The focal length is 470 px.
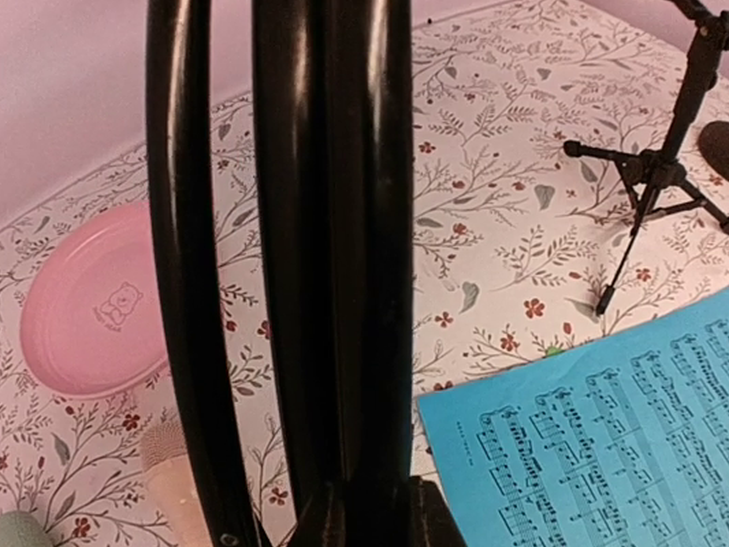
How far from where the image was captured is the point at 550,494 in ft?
0.819

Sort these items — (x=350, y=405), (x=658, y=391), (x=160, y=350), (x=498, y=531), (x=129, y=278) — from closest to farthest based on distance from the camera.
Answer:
(x=350, y=405)
(x=498, y=531)
(x=658, y=391)
(x=160, y=350)
(x=129, y=278)

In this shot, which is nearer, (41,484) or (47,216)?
(41,484)

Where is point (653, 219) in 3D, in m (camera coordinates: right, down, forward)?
(0.257, -0.047, 0.360)

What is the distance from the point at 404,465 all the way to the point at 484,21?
701 millimetres

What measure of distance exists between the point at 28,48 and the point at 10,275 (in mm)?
249

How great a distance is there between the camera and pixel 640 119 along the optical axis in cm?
45.2

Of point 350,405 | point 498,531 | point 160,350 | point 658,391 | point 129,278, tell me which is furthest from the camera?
point 129,278

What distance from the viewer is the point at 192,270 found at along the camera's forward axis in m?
0.077

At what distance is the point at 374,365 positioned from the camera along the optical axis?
70mm

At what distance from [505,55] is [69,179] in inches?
23.06

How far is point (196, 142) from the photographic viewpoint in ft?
0.237

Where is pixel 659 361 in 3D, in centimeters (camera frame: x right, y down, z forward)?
(21.4, 6.5, 28.9)

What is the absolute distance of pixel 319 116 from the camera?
0.215 feet

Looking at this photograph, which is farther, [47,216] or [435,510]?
[47,216]

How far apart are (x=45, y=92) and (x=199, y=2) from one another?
1.688 ft

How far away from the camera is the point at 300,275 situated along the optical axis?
71 millimetres

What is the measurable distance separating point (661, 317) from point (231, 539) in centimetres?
34.0

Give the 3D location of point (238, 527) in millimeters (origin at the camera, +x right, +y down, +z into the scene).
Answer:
(-28, 56, 90)

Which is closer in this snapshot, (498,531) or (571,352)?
(498,531)

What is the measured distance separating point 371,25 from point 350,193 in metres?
0.023

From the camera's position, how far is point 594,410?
277 millimetres

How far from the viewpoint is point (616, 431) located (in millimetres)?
265
